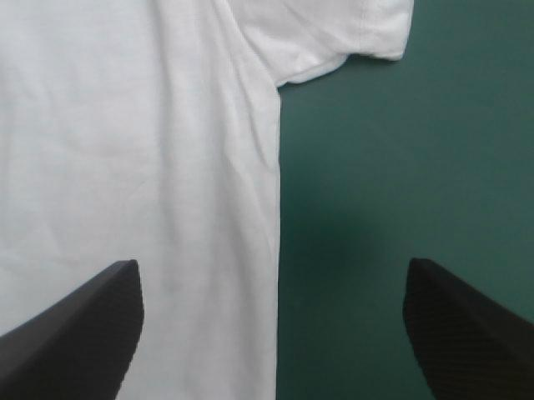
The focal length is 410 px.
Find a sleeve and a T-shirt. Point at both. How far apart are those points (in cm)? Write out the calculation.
Sleeve: at (303, 39), depth ≈ 19.4 cm
T-shirt: at (139, 104), depth ≈ 19.6 cm
Difference across the image ≈ 8.3 cm
Depth difference = 19.6 - 19.4 = 0.2 cm
Total distance = sqrt(difference across the image^2 + depth difference^2) = sqrt(8.3^2 + 0.2^2) = 8.3 cm
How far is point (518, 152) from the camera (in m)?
0.193
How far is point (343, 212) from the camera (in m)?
0.194
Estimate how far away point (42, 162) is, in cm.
19.6
